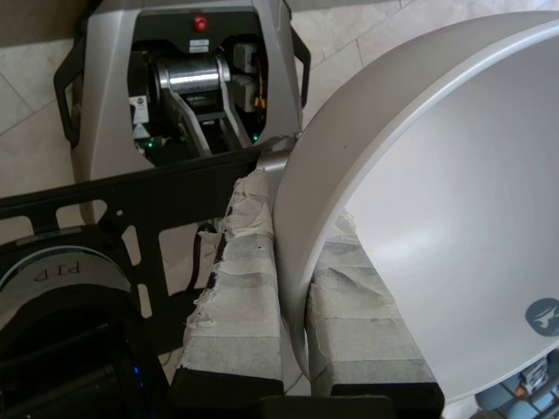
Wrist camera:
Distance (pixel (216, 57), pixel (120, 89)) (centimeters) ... 23.5
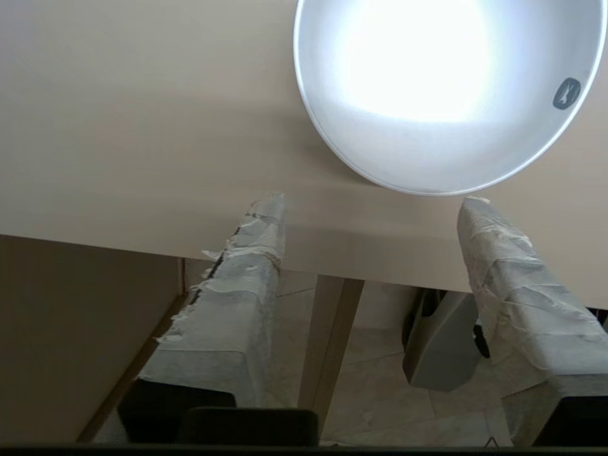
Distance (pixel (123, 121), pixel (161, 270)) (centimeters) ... 96.5
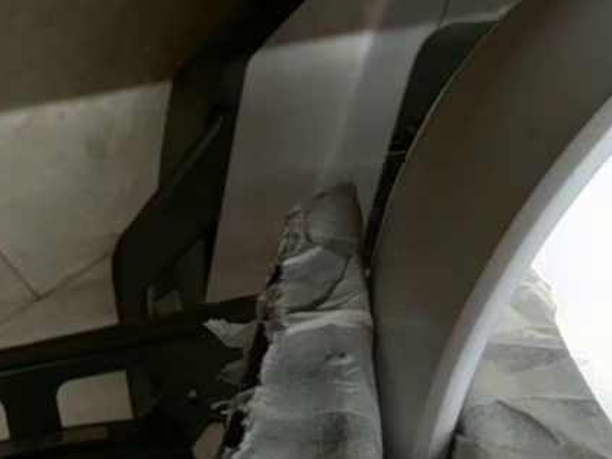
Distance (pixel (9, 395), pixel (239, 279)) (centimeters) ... 25.2
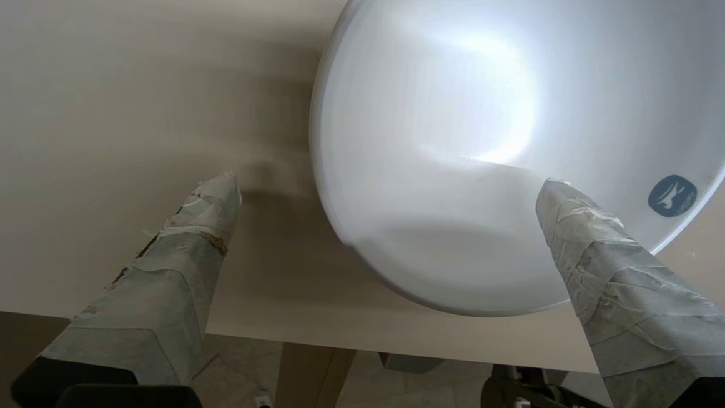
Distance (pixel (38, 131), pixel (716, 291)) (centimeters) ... 33.7
